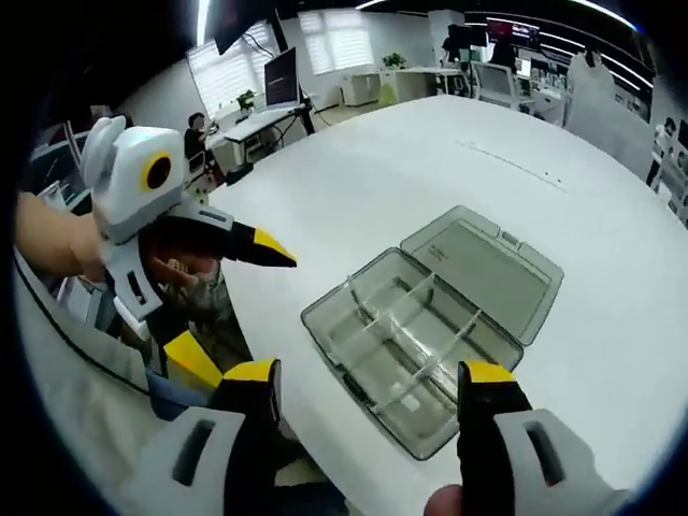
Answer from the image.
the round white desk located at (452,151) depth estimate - 0.442 m
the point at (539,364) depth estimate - 0.155 m
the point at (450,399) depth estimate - 0.162 m
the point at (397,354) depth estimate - 0.202 m
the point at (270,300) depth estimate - 0.274 m
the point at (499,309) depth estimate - 0.188 m
